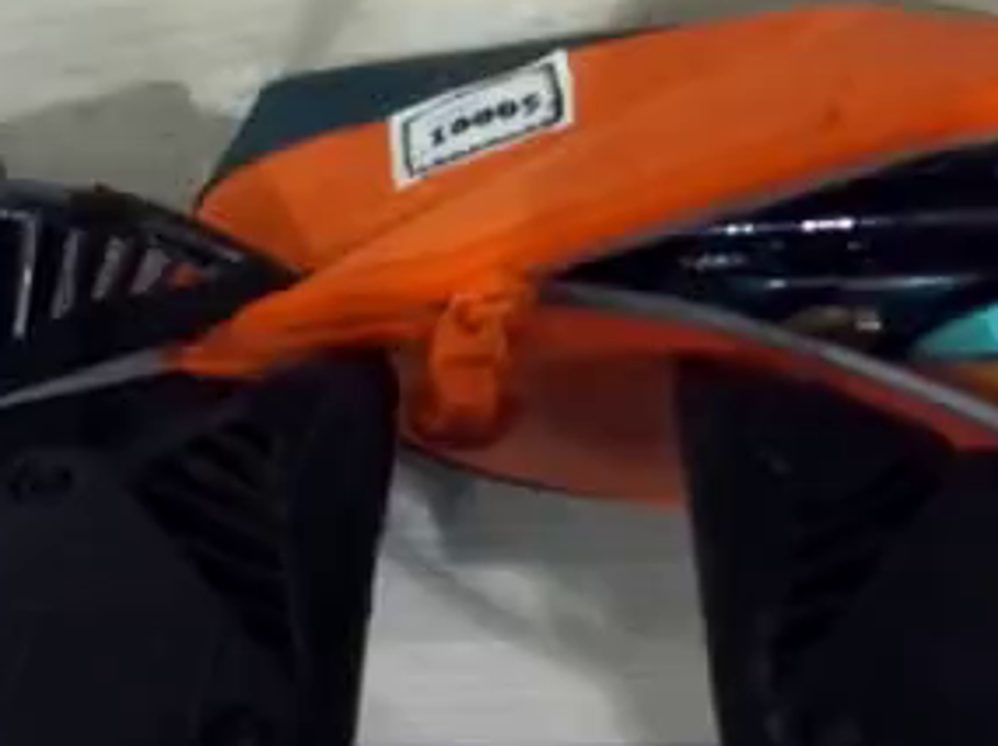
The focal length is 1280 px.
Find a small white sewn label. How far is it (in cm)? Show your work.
Position in the image: (516, 106)
Edge pixels: (389, 152), (570, 85)
Size in the image = √((570 - 389)² + (152 - 85)²) = 193 px
Actual size ≈ 3.7 cm
Depth = focal length · actual size / size in the image = 1280 · 3.7 / 193 = 24.5 cm
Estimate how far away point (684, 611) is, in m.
0.298
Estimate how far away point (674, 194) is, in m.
0.202
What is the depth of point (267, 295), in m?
0.216
